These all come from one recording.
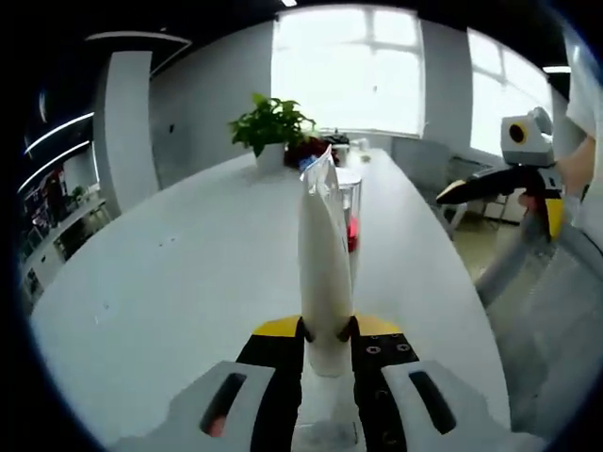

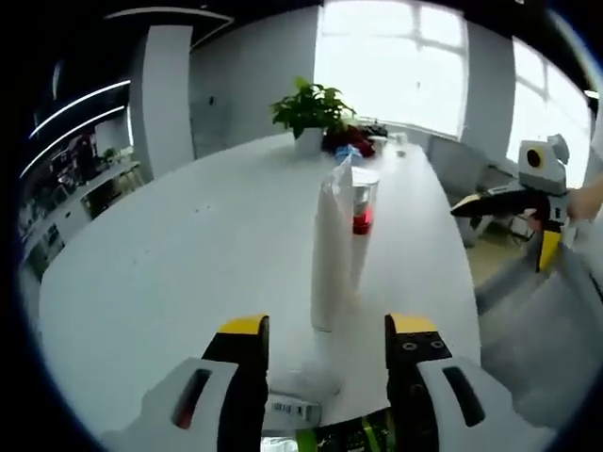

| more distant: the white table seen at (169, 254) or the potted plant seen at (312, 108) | the potted plant |
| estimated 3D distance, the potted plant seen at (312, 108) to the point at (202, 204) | 62.4 centimeters |
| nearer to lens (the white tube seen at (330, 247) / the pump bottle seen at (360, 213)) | the white tube |
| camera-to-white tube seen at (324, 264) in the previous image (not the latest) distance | 8.7 centimeters |
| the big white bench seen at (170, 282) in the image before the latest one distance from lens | 25.5 centimeters |
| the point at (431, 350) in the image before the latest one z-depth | 16.7 centimeters |
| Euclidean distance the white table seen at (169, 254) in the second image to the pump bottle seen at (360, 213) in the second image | 35.8 centimeters |
